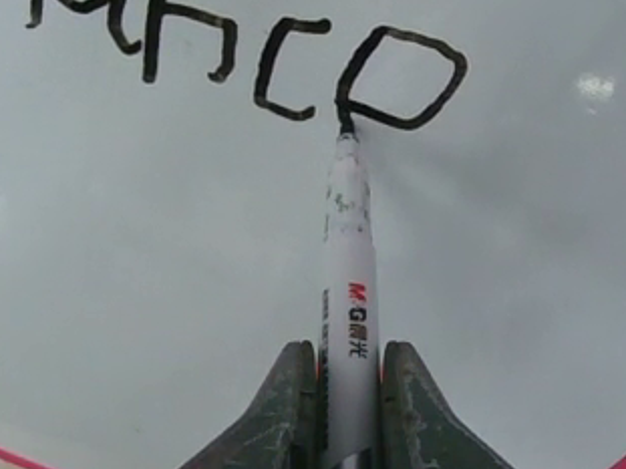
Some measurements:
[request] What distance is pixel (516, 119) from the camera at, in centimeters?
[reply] 16.9 centimeters.
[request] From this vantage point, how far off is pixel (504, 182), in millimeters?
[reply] Depth: 180 millimeters.
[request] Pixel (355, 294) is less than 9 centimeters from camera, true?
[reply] Nope.
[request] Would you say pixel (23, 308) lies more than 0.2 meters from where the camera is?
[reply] Yep.
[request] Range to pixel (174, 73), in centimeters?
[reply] Looks like 18.6 centimeters.
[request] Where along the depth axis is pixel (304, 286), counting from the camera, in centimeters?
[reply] 22.1 centimeters or so.
